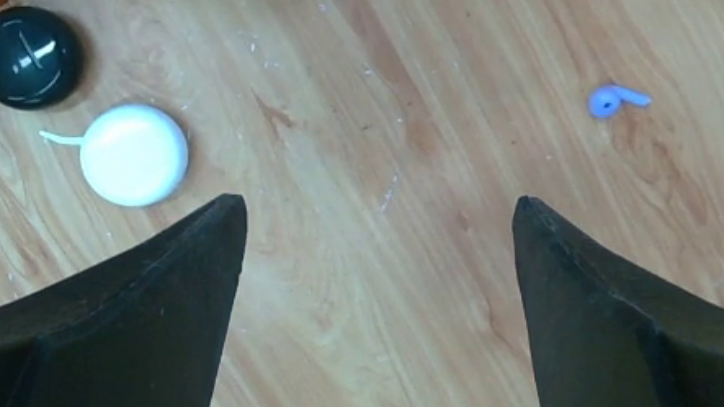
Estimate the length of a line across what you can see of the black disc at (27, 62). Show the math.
Physical span ≈ 4.7 cm
Edge pixels: (27, 7), (27, 108)
Apparent span = 108 - 7 = 101 px
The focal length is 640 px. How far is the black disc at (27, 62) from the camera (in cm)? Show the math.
Distance from the camera = focal length × physical span / apparent span = 640 × 4.7 / 101 = 29.8 cm
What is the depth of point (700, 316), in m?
0.080
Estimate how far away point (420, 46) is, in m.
0.328
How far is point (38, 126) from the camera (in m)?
0.315
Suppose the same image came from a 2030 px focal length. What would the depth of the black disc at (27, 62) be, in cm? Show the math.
Distance from the camera = focal length × physical span / apparent span = 2030 × 4.7 / 101 = 94.5 cm
